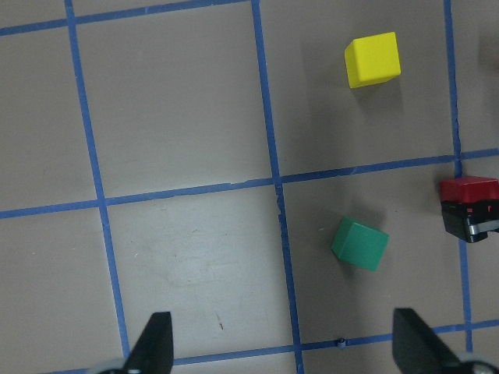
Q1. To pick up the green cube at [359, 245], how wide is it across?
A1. 6.1cm

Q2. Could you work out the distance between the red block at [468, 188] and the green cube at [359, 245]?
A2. 14.5cm

